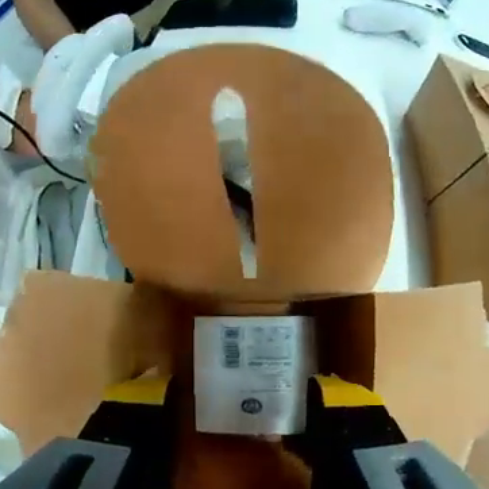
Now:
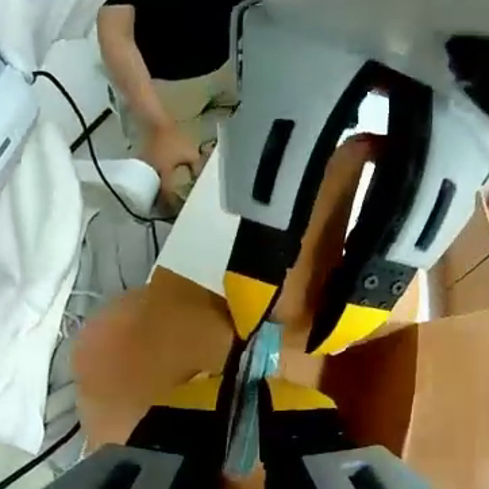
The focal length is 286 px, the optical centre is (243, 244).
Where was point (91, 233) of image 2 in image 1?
[42, 214]
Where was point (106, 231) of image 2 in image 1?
[55, 208]
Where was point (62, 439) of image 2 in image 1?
hidden
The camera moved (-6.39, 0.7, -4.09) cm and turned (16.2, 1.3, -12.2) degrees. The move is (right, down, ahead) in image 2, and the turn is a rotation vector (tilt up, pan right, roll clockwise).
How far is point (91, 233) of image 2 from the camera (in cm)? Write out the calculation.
Match in image 1: (42, 214)
Lens distortion: too large to triangulate
Depth ≈ 36.2 cm
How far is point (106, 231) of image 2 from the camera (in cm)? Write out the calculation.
Match in image 1: (55, 208)
Lens distortion: too large to triangulate
Depth ≈ 37.3 cm
